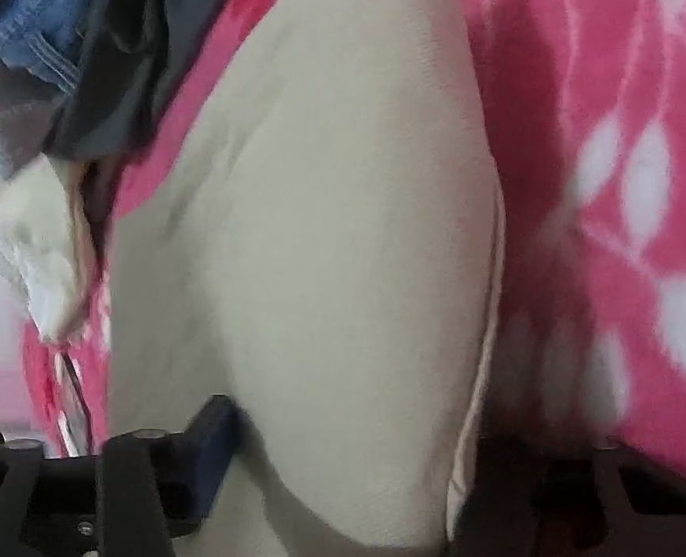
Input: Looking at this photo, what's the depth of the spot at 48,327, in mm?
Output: It's roughly 562 mm from the lens.
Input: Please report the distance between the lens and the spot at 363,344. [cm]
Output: About 9.8 cm.
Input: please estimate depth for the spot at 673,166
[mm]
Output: It's roughly 95 mm from the lens.
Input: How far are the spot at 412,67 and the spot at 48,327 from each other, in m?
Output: It comes to 0.571 m.
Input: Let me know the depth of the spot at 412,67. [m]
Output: The camera is 0.099 m from the spot at 412,67.
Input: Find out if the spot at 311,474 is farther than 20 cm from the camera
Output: no
